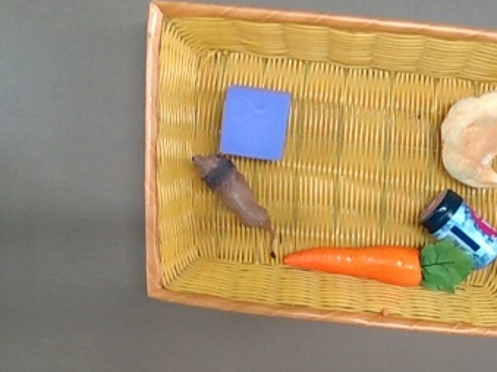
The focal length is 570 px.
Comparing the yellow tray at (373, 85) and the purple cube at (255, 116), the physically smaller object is the purple cube.
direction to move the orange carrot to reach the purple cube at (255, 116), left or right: left
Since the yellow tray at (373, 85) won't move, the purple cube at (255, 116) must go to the right in the image to meet it.
